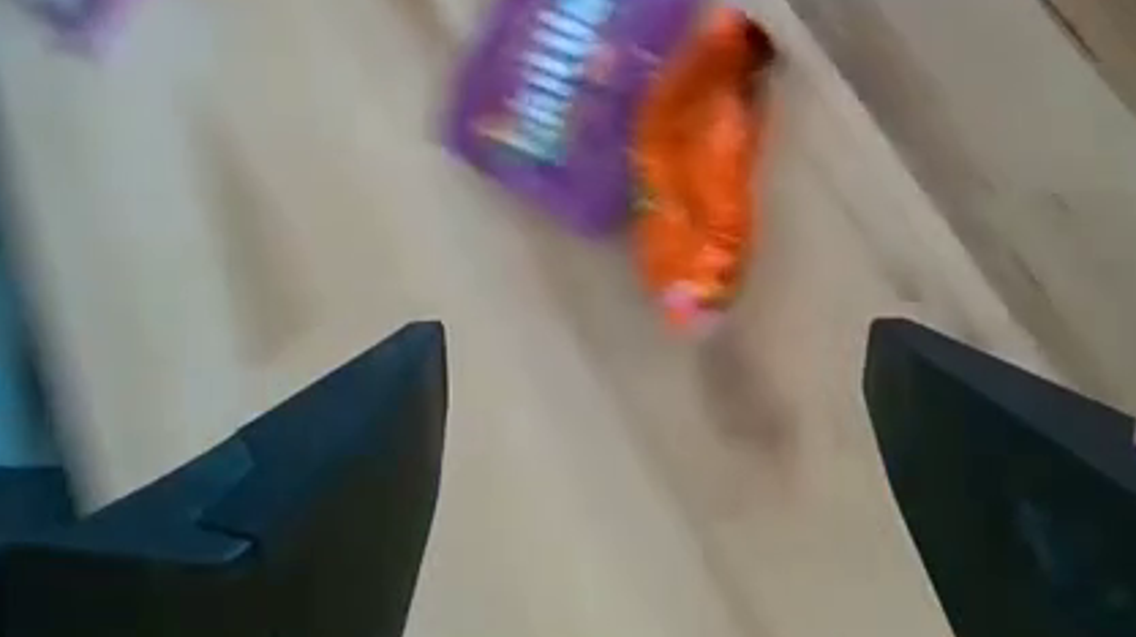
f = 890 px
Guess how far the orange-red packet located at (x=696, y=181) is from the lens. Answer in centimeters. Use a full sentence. The orange-red packet located at (x=696, y=181) sits 22.1 centimeters from the camera.
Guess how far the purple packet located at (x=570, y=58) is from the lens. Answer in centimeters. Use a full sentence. The purple packet located at (x=570, y=58) sits 25.2 centimeters from the camera.
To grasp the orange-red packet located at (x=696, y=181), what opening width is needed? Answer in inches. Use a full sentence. The true width of the orange-red packet located at (x=696, y=181) is 1.2 inches.
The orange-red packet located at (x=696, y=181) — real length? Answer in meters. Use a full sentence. Judging from the image, the orange-red packet located at (x=696, y=181) is about 0.083 meters long.
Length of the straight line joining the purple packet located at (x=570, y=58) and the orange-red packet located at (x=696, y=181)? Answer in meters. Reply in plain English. Straight-line distance, the purple packet located at (x=570, y=58) to the orange-red packet located at (x=696, y=181): 0.057 meters.
